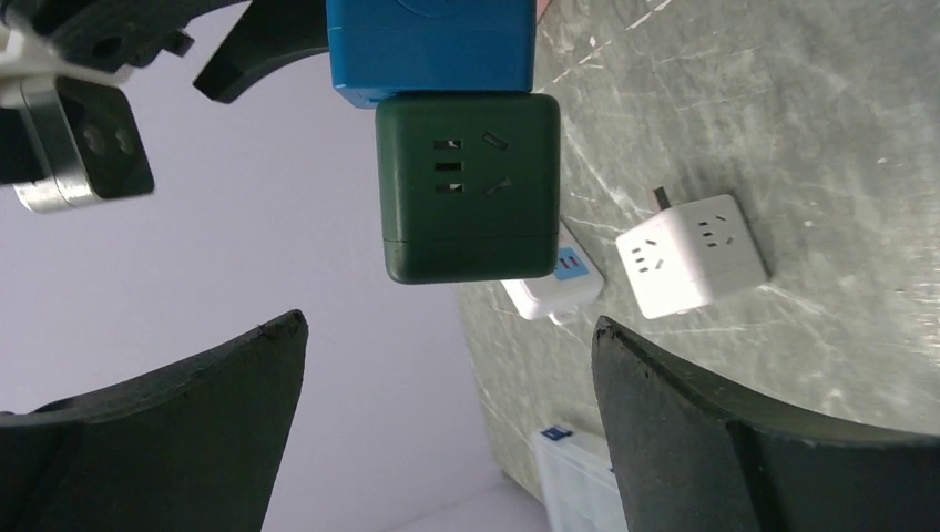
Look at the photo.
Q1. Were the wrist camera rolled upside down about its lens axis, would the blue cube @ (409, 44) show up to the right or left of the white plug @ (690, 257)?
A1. right

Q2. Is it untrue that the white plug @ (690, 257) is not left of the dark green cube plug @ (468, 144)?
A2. no

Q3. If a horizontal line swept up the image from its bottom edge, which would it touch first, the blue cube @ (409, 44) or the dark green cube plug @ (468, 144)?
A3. the dark green cube plug

